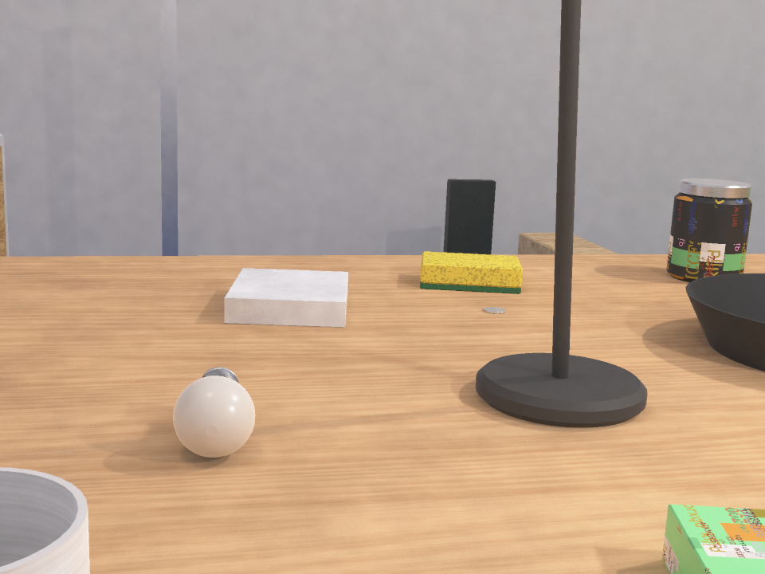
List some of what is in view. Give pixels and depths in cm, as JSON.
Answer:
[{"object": "sponge", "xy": [471, 273], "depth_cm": 100.0}, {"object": "box", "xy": [288, 298], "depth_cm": 84.0}]

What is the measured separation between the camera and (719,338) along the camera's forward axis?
79.7 cm

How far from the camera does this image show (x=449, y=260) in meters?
1.02

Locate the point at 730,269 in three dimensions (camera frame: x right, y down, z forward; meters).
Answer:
(0.393, -0.019, 1.079)

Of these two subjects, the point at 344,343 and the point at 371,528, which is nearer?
the point at 371,528

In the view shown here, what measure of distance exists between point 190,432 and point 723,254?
0.74 meters

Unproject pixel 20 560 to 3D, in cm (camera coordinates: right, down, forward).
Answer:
(-10.5, 7.9, 27.6)

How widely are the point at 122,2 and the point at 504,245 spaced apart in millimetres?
1945

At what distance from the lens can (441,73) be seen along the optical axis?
4.00 meters

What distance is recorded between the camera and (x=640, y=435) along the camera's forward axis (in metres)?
0.62

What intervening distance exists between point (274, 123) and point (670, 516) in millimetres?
3823

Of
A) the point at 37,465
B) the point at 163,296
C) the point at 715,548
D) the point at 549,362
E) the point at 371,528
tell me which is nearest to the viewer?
the point at 715,548

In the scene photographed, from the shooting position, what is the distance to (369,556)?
17.70 inches

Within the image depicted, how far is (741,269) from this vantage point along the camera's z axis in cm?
109.2

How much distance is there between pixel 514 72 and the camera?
3.96 m

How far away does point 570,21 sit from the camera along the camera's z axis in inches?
22.74

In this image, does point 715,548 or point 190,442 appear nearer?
point 715,548

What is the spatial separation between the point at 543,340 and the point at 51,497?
0.56 meters
